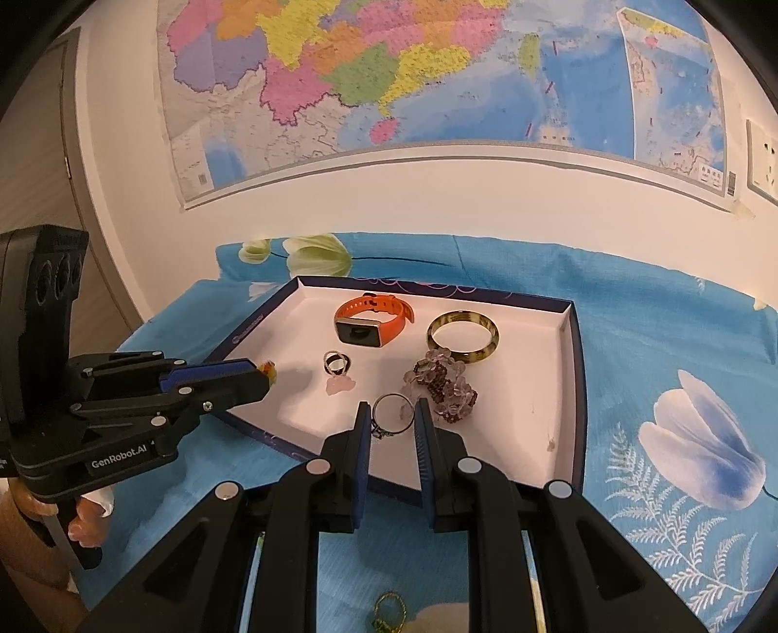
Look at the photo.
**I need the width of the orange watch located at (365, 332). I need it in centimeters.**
Looks like 6.9cm.

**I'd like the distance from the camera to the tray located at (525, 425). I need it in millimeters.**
The tray located at (525, 425) sits about 178mm away.

